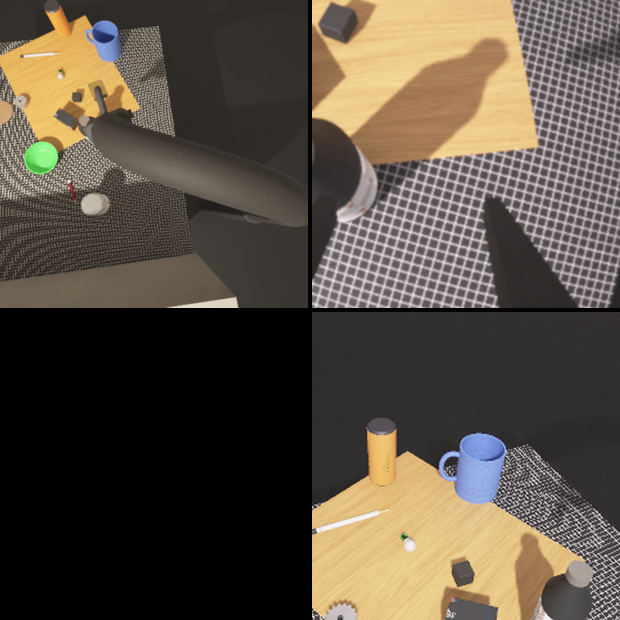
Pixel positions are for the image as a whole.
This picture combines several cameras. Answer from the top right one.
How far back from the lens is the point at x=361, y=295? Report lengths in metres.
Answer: Close to 0.358 m.
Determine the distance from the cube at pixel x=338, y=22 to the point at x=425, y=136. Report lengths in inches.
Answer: It comes to 5.4 in.
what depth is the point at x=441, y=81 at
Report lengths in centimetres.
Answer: 40.2 cm or so.
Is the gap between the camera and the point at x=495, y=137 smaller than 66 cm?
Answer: yes
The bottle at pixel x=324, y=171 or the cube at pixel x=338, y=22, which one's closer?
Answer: Should be the bottle.
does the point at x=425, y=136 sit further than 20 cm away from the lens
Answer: yes
